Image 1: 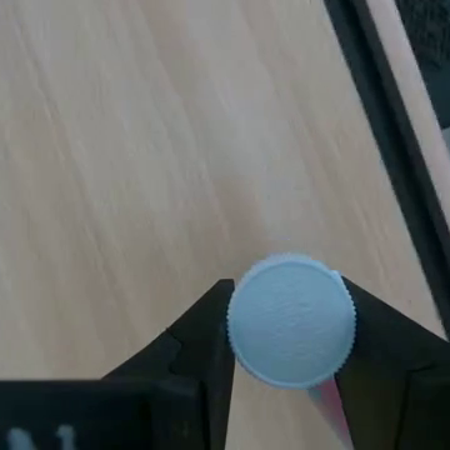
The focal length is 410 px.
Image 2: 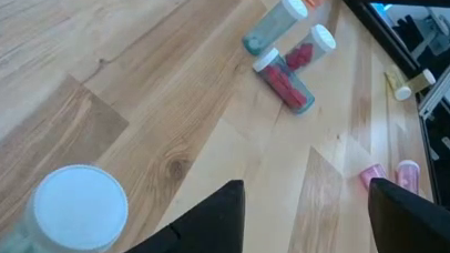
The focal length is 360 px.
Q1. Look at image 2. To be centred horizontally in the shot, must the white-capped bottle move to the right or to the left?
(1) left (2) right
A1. (2)

